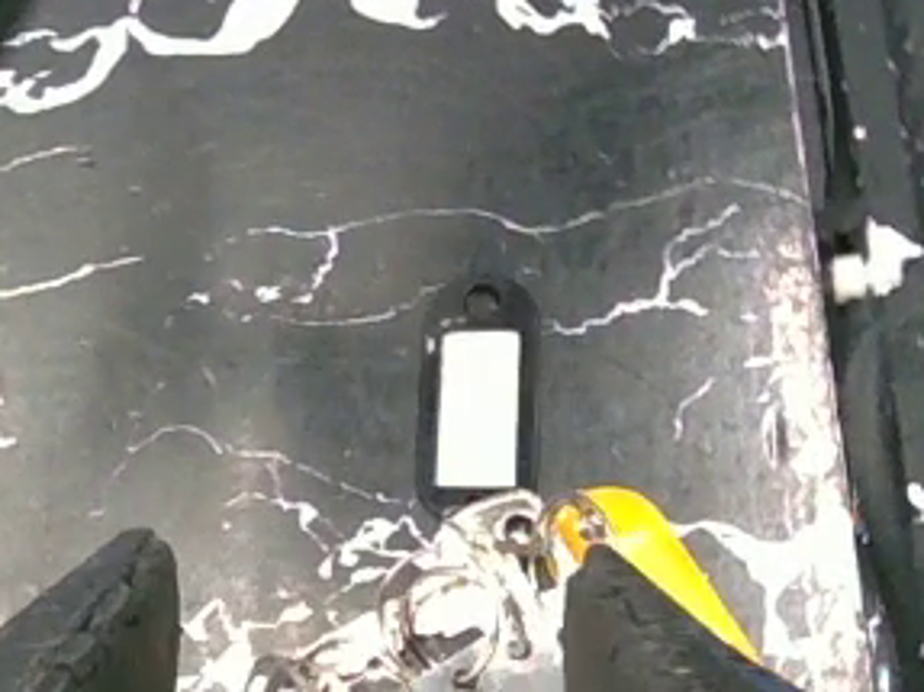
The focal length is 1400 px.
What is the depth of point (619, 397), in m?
0.254
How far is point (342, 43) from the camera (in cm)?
28.5
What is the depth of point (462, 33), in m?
0.283
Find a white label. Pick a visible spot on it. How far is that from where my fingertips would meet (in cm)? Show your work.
Where the fingertips would meet: at (364, 562), depth ≈ 14.9 cm
White label: at (484, 352), depth ≈ 25.9 cm
Forward = object depth − fingertip depth = 25.9 − 14.9 = 11.0 cm
Right of the fingertips ≈ 2.0 cm
Down from the fingertips ≈ -2.6 cm
Distance = √(forward² + right² + down²) = √(11.0² + 2.0² + (-2.6)²) = 11.5 cm
